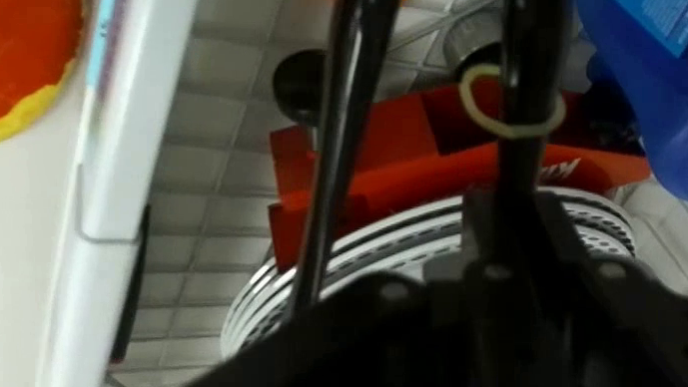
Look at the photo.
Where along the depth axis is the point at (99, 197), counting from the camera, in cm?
22.7 centimeters
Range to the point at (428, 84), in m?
0.391 meters
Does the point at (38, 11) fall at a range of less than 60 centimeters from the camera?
yes
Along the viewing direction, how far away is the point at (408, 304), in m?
0.118 meters
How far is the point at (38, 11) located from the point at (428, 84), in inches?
7.6 inches
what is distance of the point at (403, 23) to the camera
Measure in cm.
36.4 centimeters
